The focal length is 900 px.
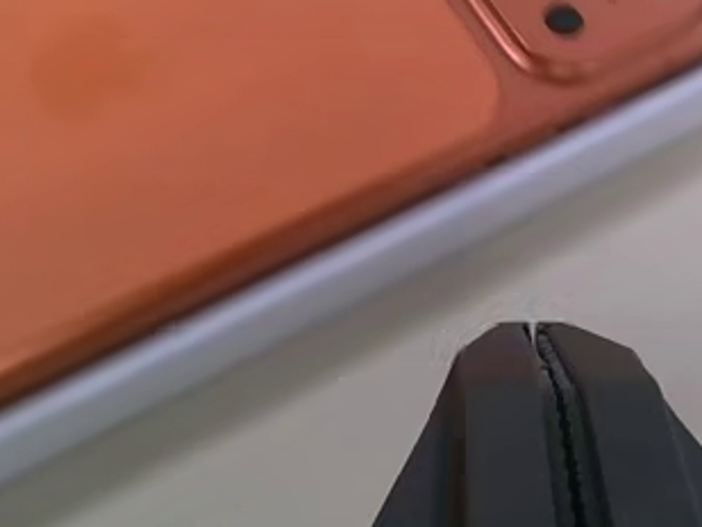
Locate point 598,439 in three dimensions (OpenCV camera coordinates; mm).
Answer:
(19, 14, 68)

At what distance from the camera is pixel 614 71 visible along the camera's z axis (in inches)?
6.83

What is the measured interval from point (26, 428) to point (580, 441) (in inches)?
3.94

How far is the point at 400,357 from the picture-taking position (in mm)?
158

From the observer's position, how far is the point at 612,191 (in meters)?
0.174

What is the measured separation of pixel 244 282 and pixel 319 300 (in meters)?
0.013

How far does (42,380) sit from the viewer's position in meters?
0.144

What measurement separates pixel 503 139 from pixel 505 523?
4.40 inches

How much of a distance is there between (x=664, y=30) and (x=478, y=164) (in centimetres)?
5.1

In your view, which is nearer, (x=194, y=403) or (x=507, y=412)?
(x=507, y=412)

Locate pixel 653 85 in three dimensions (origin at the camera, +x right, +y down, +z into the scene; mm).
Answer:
(61, -36, 178)

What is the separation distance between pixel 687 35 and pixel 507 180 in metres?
0.052

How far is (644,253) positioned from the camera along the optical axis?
16.9 centimetres

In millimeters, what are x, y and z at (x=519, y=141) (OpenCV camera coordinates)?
(32, -23, 166)

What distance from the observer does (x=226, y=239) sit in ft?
0.493

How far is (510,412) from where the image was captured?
0.073m

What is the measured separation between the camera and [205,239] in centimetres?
15.0

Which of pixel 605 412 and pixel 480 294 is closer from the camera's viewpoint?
pixel 605 412

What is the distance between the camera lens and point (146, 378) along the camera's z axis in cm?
14.8
